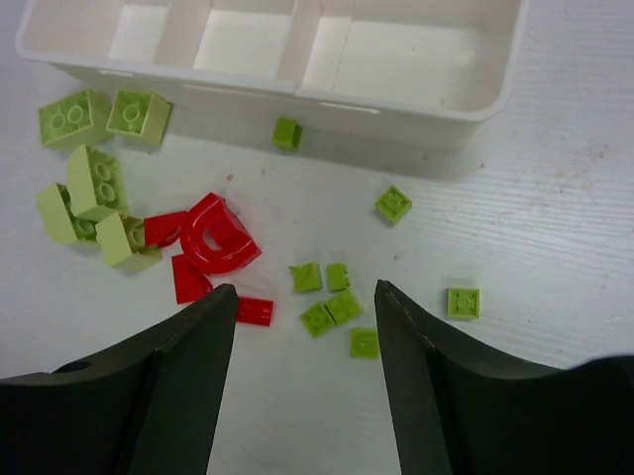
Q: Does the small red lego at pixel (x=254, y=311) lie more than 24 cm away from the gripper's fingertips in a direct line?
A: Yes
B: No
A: B
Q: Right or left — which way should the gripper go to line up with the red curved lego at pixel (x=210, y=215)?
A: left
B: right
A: A
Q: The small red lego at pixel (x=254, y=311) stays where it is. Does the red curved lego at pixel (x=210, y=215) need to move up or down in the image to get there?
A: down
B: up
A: A
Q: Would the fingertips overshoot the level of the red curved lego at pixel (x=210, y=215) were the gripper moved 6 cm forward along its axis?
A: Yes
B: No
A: B
